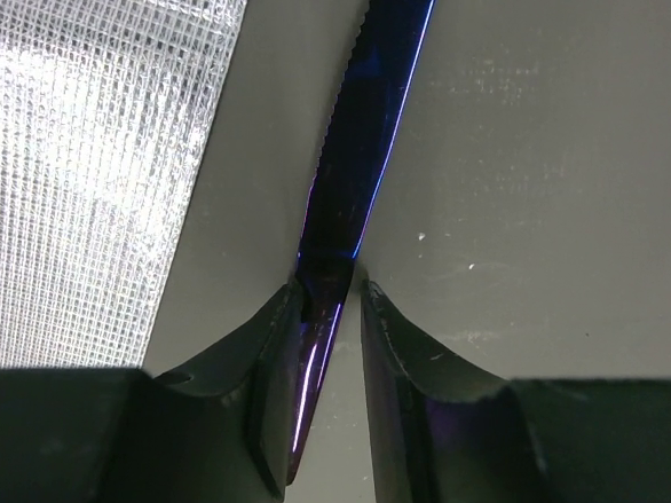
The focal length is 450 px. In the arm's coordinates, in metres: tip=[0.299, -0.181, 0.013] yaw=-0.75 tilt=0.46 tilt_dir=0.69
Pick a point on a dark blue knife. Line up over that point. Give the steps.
Dark blue knife: pixel (364, 130)
Where the gripper would land: (328, 292)
Error right in the picture ≈ 0.010 m
Error up in the picture ≈ 0.053 m
Picture right, in the arm's axes = (cos(yaw), sin(yaw)) = (cos(-0.75), sin(-0.75)) = (0.732, -0.682)
Picture up, in the arm's axes = (-sin(yaw), cos(yaw)) = (0.682, 0.732)
Move = error right * picture right + error up * picture up = 0.010 * (0.732, -0.682) + 0.053 * (0.682, 0.732) = (0.043, 0.032) m
New position = tip + move = (0.299, -0.181) + (0.043, 0.032) = (0.342, -0.149) m
Distance to move = sqrt(0.043^2 + 0.032^2) = 0.054 m
Lined up before moving (within 0.02 m)? 0.054 >= 0.02, so no
